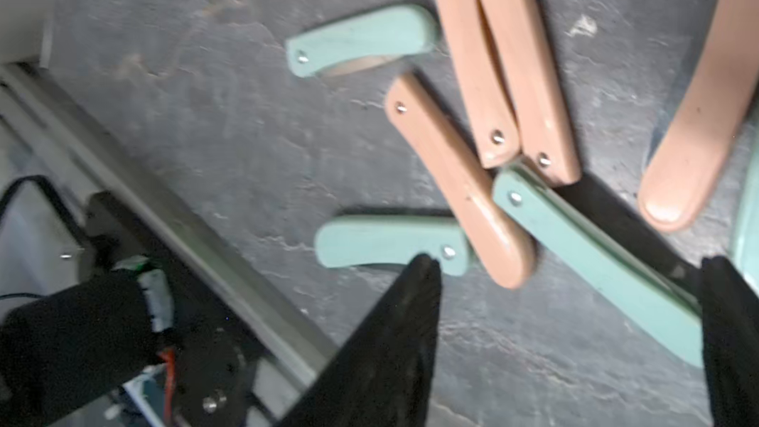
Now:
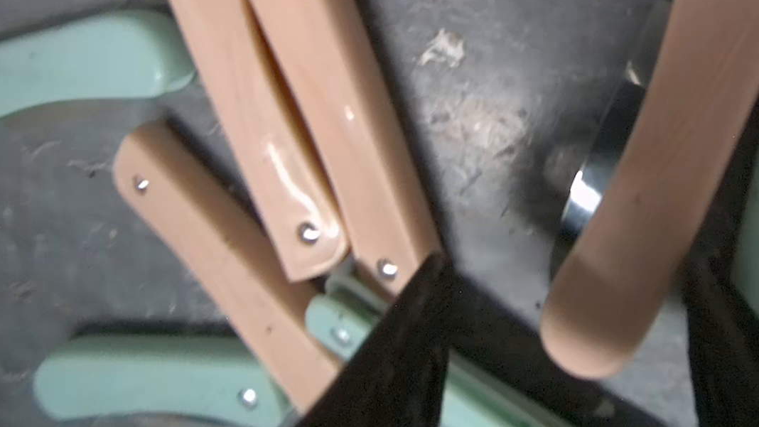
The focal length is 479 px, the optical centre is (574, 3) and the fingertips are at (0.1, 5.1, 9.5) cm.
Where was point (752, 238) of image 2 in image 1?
out of view
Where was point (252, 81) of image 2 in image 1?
[476, 42]
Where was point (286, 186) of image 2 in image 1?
[487, 107]
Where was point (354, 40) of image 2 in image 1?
[534, 20]
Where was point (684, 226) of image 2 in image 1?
[726, 126]
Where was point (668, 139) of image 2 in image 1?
[716, 72]
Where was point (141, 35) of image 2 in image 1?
[414, 17]
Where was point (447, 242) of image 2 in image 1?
[579, 150]
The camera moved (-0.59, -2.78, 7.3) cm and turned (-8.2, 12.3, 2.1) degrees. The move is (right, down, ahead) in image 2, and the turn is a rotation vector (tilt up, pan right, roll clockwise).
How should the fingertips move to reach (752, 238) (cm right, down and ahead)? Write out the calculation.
Same point in image 1: out of view, so can't triangulate
Depth by eye ~ 9.3 cm
Right of the camera ~ 3.5 cm
Down from the camera ~ 4.2 cm
Offset = (right, down, depth) - fingertips = (3.5, 4.2, 9.3) - (0.1, 5.1, 9.5) = (3.4, -0.9, -0.2) cm
Would closing now pinch that exact spot? maybe
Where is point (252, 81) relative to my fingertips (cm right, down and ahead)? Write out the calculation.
Same point in image 1: (476, 42)
Lens distortion: small
Without the rotation = (476, 42) rotated by (8.2, -12.3, -2.1) degrees = (363, -21)
Disparity in x = 363 - 252 = 111 px
Pixels from centre = 363 - 574 = -211 px
Depth = (focal length * move right - pixels from centre * move ahead) / disparity = (479 * (-0.59) - (-211) * 7.3) / 111 = (-282.61 - (-1540.3)) / 111 = 1257.69 / 111 = 11.3 cm
Right of the camera ~ -7.6 cm
Down from the camera ~ 1.7 cm
Offset = (right, down, depth) - fingertips = (-7.6, 1.7, 11.3) - (0.1, 5.1, 9.5) = (-7.7, -3.4, 1.8) cm
Would closing now pinch that exact spot? no
